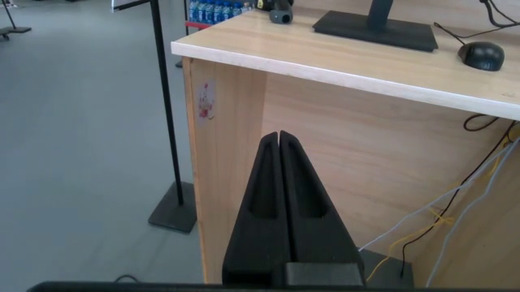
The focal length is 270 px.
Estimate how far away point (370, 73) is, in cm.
34.6
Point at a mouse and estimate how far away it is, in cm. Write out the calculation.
Location: (481, 53)
Opposite edges: (479, 69), (483, 41)
Apparent size = √((483 - 479)² + (69 - 41)²) = 28 px
Physical size ≈ 4.4 cm
Distance = focal length × physical size / apparent size = 270 × 4.4 / 28 = 42.4 cm
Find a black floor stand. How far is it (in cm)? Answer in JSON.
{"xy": [174, 215], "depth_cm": 125.0}
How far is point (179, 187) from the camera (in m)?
1.271
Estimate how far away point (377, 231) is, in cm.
113.0
